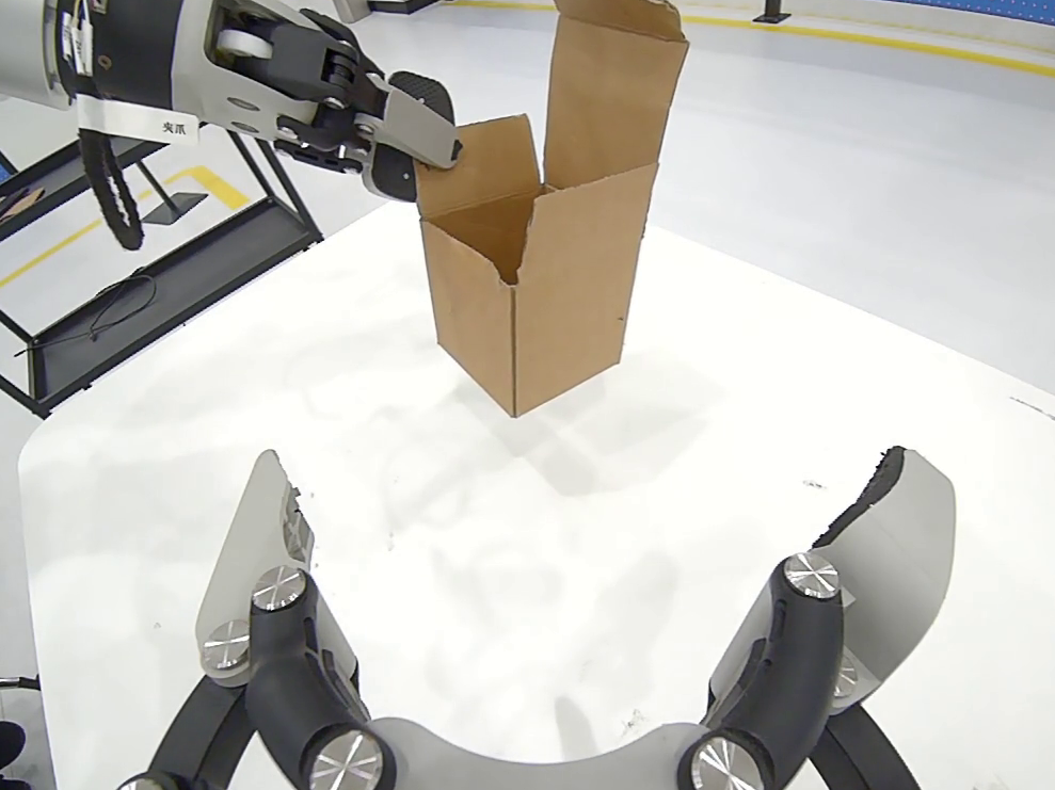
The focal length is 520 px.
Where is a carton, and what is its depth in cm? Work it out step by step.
Location: (533, 290)
Edge pixels: (418, 171), (647, 219)
Size in the image = sqrt((647 - 418)**2 + (219 - 171)**2) = 234 px
Physical size ~ 11.6 cm
Distance from the camera = focal length * physical size / size in the image = 520 * 11.6 / 234 = 25.8 cm
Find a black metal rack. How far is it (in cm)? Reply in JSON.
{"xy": [191, 283], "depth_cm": 133.8}
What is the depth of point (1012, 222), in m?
1.349
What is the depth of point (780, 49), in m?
2.261
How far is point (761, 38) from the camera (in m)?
2.369
